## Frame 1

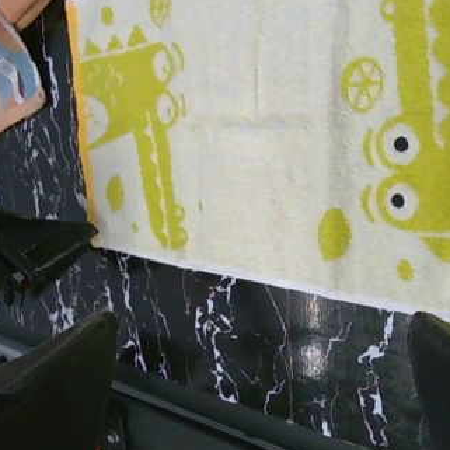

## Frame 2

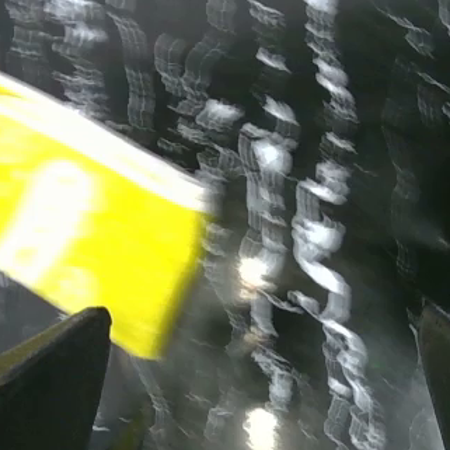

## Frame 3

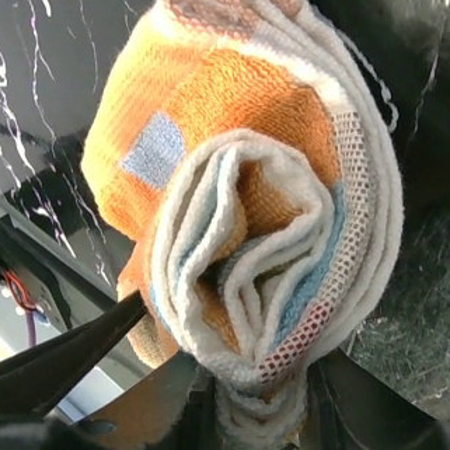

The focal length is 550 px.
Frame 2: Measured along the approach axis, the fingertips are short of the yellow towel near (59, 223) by 0.191 m.
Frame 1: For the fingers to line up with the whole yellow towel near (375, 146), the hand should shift 0.071 m to the right.
